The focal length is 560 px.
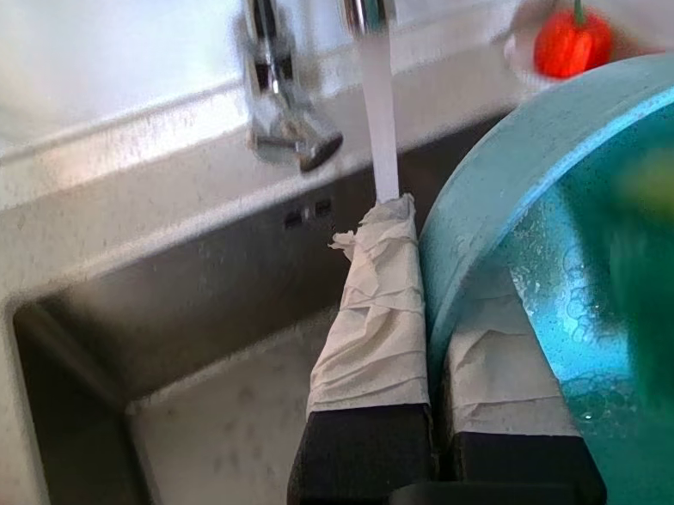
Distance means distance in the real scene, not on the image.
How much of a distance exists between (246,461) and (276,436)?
3.8cm

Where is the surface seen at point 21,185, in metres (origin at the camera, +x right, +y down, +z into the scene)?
(-0.261, -0.056, 0.472)

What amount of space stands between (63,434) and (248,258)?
8.17 inches

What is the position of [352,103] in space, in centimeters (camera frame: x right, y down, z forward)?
(1.6, -14.7, 54.8)

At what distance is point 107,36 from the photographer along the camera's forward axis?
42.4cm

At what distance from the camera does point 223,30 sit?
0.465m

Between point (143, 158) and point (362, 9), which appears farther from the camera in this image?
point (143, 158)

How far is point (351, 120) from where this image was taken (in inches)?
21.02

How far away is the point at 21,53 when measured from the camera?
0.403 meters

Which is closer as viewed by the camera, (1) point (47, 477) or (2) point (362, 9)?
(2) point (362, 9)

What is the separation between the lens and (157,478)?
1.840 ft

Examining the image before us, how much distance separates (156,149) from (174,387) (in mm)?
260

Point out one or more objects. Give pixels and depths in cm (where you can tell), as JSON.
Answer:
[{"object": "red fruit", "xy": [570, 44], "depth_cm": 51.6}, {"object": "stream", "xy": [380, 118]}]

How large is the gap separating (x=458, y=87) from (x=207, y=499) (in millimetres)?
478

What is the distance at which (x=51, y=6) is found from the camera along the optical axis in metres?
0.390

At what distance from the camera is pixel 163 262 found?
48.1 cm

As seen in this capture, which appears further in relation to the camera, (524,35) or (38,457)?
(524,35)

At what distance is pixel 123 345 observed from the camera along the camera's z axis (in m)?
0.528
